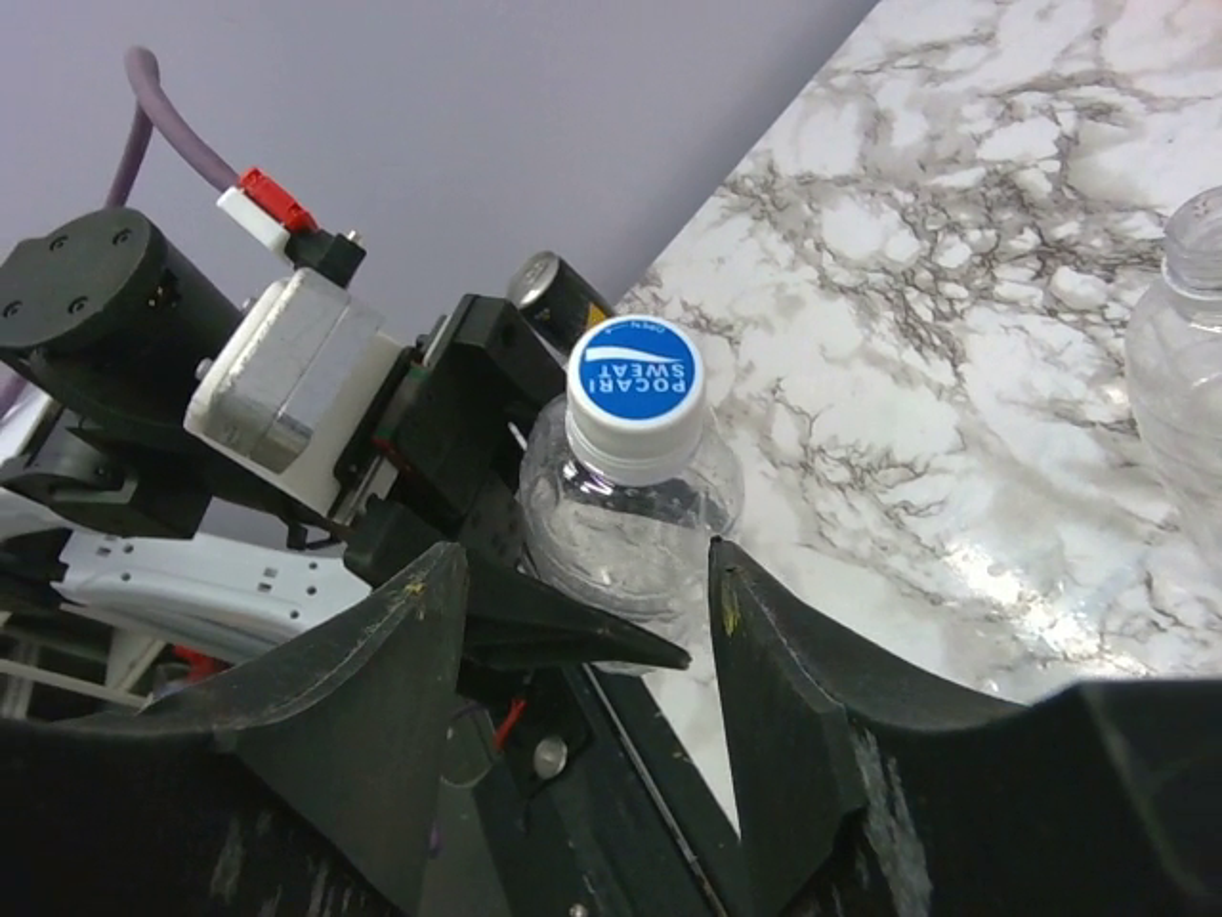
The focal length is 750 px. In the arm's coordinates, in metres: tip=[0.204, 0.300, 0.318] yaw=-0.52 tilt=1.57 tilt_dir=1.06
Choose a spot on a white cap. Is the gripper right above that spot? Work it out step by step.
White cap: pixel (634, 421)
Where the gripper would land: (1019, 843)
Error right in the image ≈ 0.017 m (measured parallel to the ground, though from here the point appears left of the landing spot)
Error up in the image ≈ 0.024 m
Image right, in the arm's axes = (cos(yaw), sin(yaw)) = (cos(-0.52), sin(-0.52)) = (0.868, -0.497)
Image up, in the arm's axes = (-sin(yaw), cos(yaw)) = (0.497, 0.868)
Move = error right × image right + error up × image up = 0.017 × (0.868, -0.497) + 0.024 × (0.497, 0.868) = (0.027, 0.012) m
New position = tip + move = (0.204, 0.300) + (0.027, 0.012) = (0.231, 0.312) m
Distance to move = √(0.027² + 0.012²) = 0.030 m
Lined up (within 0.02 m)? 0.030 ≥ 0.02, so no
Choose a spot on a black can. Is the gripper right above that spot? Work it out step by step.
Black can: pixel (554, 297)
Where the gripper would land: (1019, 843)
Error right in the image ≈ -0.169 m
Error up in the image ≈ 0.374 m
Image right, in the arm's axes = (cos(yaw), sin(yaw)) = (cos(-0.52), sin(-0.52)) = (0.868, -0.497)
Image up, in the arm's axes = (-sin(yaw), cos(yaw)) = (0.497, 0.868)
Move = error right × image right + error up × image up = -0.169 × (0.868, -0.497) + 0.374 × (0.497, 0.868) = (0.039, 0.409) m
New position = tip + move = (0.204, 0.300) + (0.039, 0.409) = (0.243, 0.709) m
Distance to move = √(0.039² + 0.409²) = 0.411 m
Lined up (within 0.02 m)? 0.411 ≥ 0.02, so no
